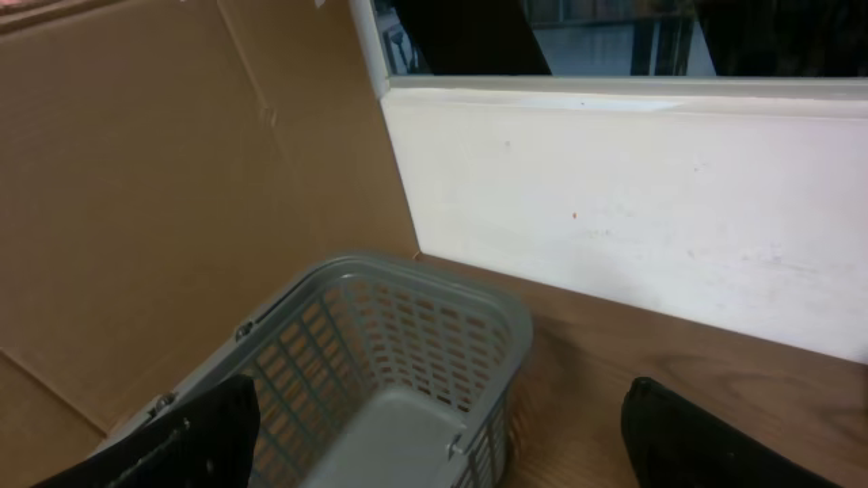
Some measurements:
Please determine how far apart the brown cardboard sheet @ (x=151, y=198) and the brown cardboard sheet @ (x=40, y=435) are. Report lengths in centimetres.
27.3 cm
